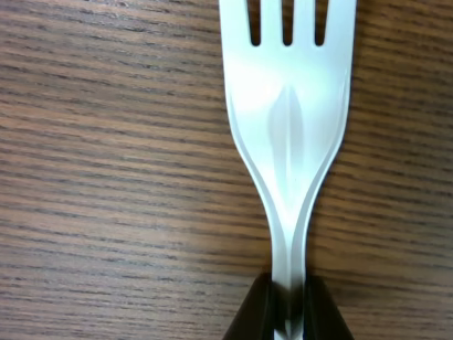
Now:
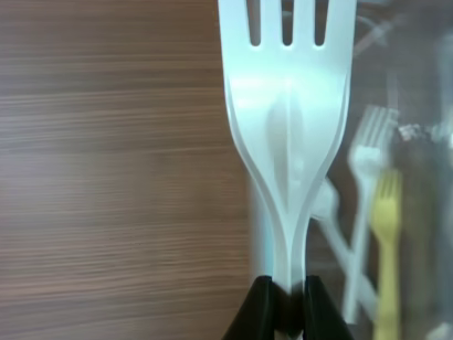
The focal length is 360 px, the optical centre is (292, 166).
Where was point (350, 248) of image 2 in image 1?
out of view
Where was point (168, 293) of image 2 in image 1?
out of view
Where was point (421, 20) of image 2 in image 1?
out of view
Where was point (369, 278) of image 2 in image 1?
out of view
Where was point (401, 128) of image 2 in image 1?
out of view
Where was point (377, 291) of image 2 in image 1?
out of view
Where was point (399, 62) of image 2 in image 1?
out of view
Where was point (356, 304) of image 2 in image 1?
out of view
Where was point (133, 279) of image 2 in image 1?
out of view
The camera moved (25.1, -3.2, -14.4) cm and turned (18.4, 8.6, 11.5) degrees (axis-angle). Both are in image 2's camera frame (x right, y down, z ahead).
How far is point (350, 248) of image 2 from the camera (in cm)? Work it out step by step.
In image 1: out of view, so can't triangulate
Estimated depth: about 28.6 cm
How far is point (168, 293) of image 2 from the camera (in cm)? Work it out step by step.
In image 1: out of view, so can't triangulate
Estimated depth: about 26.0 cm
